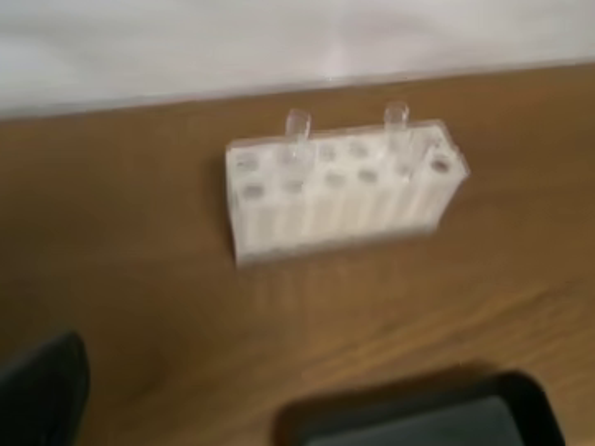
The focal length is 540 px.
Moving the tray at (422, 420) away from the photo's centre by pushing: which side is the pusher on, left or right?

left

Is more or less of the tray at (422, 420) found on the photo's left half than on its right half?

less

